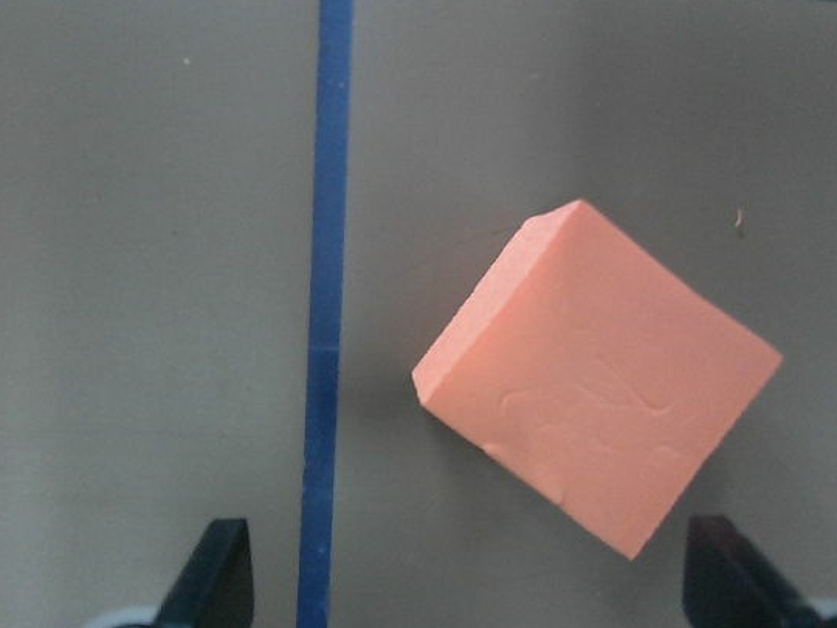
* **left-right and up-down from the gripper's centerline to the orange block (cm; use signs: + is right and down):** 2.9, -3.4
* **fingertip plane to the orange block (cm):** 1.6
